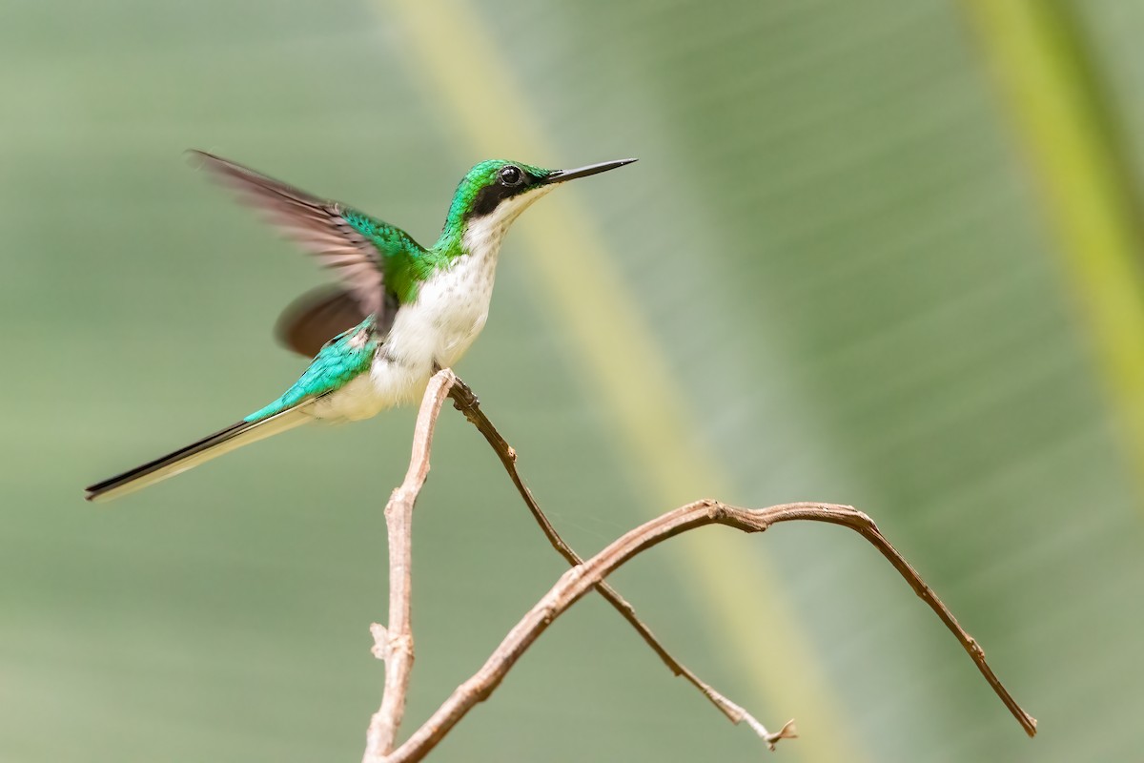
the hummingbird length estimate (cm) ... 13.4
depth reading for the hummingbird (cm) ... 39.1
